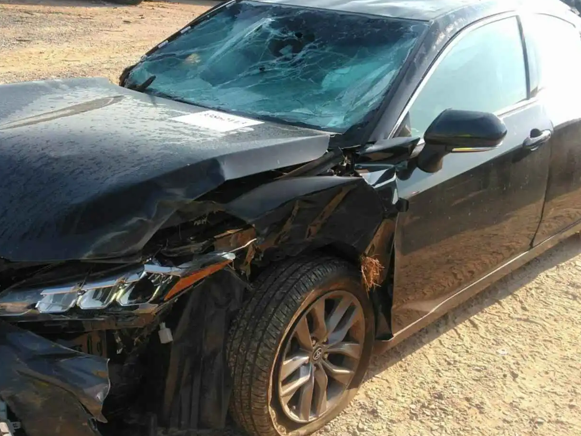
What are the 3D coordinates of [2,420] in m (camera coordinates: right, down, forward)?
(-0.87, 0.61, 2.07)

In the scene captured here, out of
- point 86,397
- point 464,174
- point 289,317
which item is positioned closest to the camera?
point 86,397

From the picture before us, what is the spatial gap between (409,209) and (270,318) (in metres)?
0.81

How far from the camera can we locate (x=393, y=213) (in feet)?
9.39

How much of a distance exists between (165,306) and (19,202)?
0.60 metres

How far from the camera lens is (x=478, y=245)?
346cm

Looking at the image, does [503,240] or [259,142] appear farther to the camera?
[503,240]

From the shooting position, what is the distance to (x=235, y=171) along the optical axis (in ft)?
7.96

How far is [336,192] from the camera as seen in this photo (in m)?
2.59

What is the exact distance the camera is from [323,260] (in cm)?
273

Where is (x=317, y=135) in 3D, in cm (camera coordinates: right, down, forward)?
(11, -33, 282)

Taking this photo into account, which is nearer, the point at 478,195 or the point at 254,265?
the point at 254,265

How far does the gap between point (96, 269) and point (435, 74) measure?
1816 mm

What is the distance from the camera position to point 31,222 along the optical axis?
2201 mm

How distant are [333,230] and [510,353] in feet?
5.12

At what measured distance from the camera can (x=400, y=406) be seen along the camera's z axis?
3.18 meters

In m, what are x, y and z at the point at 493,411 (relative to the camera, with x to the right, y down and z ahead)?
(0.91, 0.87, 3.23)

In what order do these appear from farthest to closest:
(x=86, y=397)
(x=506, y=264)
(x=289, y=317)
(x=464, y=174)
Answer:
(x=506, y=264) → (x=464, y=174) → (x=289, y=317) → (x=86, y=397)

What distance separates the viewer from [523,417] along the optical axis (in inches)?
126

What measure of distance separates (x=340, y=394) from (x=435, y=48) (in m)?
1.59

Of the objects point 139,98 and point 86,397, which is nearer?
point 86,397

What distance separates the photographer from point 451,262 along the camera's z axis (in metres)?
3.31

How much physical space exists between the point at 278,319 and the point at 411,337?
1424 mm
